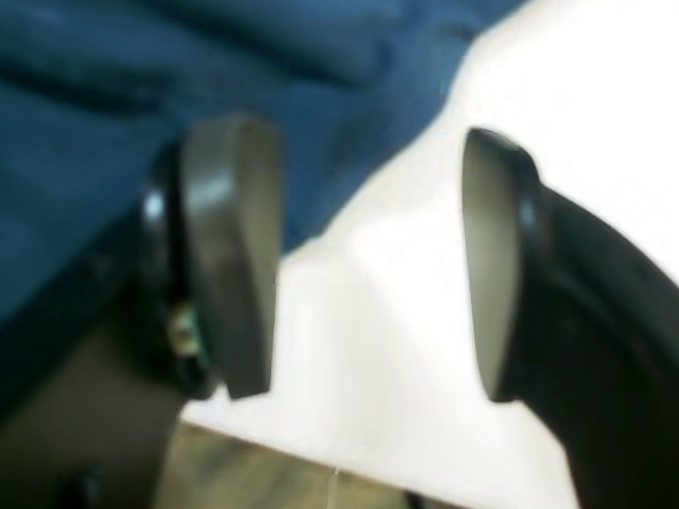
Operator: The point at (586, 99) is how far from the camera?
(1) 5.9 in
(2) 3.3 in
Robot: (1) 5.9 in
Operator: What distance separates the point at (473, 48) from the camera?
(1) 2.9 in
(2) 11.3 in
(3) 5.8 in
Robot: (3) 5.8 in
Operator: I'm wondering how far the point at (591, 143) is from the point at (586, 99).
(1) 0.4 in
(2) 0.9 in
Robot: (1) 0.4 in
Operator: What's the camera's distance to the point at (447, 7)?
(1) 1.6 in
(2) 3.0 in
(3) 5.6 in
Robot: (3) 5.6 in
Operator: Can you estimate how far the point at (473, 48) is from the point at (564, 41)?
Robot: 0.8 in
Operator: Find the distance between the point at (378, 178) and the camera.
(1) 3.2 in
(2) 6.1 in
(3) 1.7 in
Robot: (2) 6.1 in
